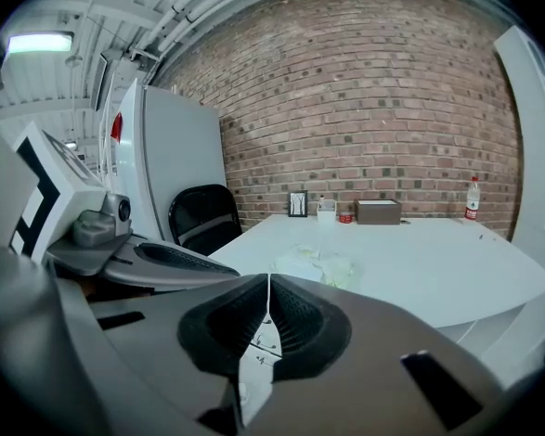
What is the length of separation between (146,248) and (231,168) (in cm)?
93.6

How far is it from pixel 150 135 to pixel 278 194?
72.2cm

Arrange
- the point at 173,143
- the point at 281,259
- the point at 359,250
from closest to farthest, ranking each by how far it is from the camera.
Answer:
the point at 281,259 < the point at 359,250 < the point at 173,143

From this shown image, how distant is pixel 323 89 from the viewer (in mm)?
536

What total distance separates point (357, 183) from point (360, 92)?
47.0 cm

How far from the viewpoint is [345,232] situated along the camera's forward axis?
53.7 cm

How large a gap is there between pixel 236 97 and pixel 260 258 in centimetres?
99.9

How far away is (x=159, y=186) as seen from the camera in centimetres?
50.0

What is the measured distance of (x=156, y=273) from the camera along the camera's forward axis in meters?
0.069

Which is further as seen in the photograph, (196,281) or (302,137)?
(302,137)

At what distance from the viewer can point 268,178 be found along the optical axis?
835mm

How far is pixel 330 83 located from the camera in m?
0.509

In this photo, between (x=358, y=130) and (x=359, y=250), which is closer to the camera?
(x=359, y=250)

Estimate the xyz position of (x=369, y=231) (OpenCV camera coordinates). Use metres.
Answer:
(0.391, 0.060, 0.506)

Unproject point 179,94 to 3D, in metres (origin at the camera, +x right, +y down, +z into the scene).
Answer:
(-0.922, -1.200, 0.926)

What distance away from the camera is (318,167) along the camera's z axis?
69.1 cm

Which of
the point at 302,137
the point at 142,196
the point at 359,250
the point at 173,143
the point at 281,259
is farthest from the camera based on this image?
the point at 302,137

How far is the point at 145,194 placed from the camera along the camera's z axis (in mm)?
449

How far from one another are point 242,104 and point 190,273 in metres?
1.022

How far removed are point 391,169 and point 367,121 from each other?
0.865 feet

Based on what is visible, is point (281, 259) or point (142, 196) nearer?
point (281, 259)

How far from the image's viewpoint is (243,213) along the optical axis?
1.005 m

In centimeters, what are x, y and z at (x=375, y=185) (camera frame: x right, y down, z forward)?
(51.5, -15.3, 59.8)
